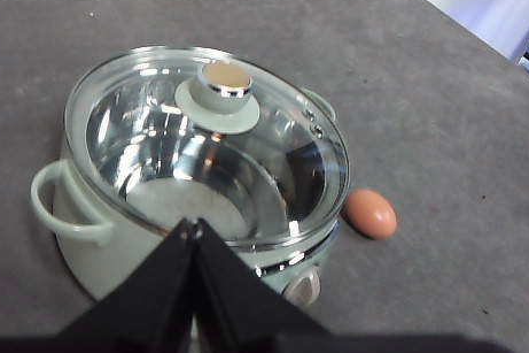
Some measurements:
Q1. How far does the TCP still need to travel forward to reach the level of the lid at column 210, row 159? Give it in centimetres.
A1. 36.8 cm

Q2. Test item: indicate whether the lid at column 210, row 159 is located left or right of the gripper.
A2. Right

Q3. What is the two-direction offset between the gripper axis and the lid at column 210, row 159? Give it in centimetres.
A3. Right 1.9 cm / down 14.0 cm

